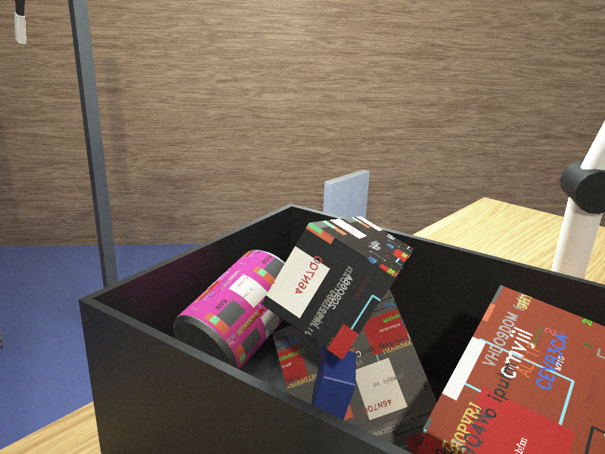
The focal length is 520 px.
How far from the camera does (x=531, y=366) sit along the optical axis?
0.364 m

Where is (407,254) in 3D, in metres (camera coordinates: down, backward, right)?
(0.026, -0.480, 0.097)

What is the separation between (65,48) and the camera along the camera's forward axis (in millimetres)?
2456

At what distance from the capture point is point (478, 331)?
0.389m

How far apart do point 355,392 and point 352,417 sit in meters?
0.021

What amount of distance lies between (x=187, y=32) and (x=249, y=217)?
1.001 metres

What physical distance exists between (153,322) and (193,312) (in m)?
0.060

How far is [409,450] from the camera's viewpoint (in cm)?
42.0

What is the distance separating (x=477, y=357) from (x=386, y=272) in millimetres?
98

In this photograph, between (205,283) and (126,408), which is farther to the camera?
(205,283)

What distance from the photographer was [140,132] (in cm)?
264.0

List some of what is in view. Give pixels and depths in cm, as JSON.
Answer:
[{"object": "block", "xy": [335, 384], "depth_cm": 40.4}, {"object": "can", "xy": [233, 311], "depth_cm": 45.4}, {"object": "box", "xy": [336, 280], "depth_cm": 35.1}]

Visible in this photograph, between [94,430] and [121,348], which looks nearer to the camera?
[121,348]

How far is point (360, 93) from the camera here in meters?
2.687

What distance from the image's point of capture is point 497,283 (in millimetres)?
524

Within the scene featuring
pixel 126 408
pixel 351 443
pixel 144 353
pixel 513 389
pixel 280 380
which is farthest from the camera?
pixel 280 380

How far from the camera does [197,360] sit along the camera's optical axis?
1.158ft

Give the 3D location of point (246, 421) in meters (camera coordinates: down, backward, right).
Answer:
(0.129, -0.343, -0.037)
